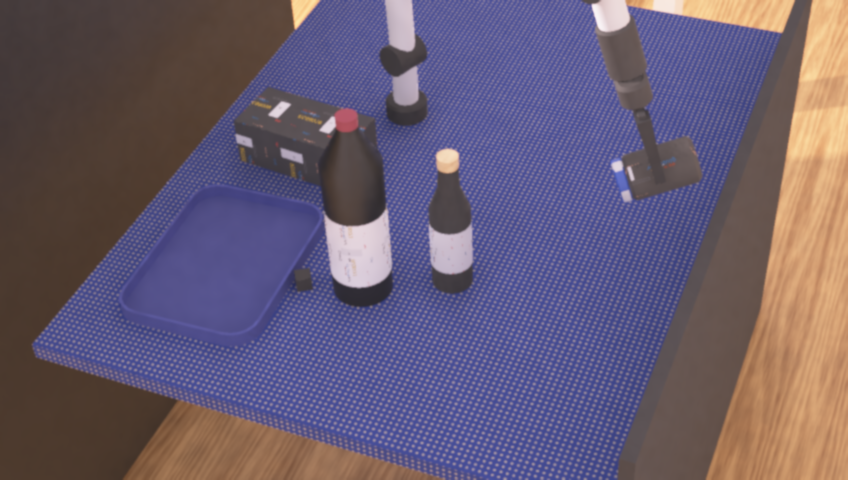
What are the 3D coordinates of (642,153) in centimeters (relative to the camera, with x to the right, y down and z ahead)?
(30.3, -12.0, 190.9)

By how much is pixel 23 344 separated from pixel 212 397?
0.51 metres

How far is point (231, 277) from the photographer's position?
6.674ft

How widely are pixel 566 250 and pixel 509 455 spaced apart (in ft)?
1.31

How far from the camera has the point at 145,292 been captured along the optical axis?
2019 millimetres

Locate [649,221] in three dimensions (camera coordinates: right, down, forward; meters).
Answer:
(0.343, -0.028, 2.090)

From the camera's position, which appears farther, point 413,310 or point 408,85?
point 408,85

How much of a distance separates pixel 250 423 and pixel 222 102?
0.64 meters

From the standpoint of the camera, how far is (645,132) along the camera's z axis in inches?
71.64

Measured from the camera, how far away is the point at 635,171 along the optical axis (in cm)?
189.9

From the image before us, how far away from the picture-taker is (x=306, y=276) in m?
2.00

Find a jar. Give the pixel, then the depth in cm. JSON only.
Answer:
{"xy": [673, 167], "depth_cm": 189.0}

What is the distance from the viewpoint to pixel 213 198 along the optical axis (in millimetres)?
2171

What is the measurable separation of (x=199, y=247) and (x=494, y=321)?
1.553ft

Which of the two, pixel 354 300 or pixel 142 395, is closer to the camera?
pixel 354 300

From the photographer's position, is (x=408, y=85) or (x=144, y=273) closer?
(x=144, y=273)

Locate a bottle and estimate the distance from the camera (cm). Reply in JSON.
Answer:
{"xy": [450, 228], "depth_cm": 190.7}

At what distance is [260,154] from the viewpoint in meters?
2.21

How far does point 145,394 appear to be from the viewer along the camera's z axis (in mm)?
2650
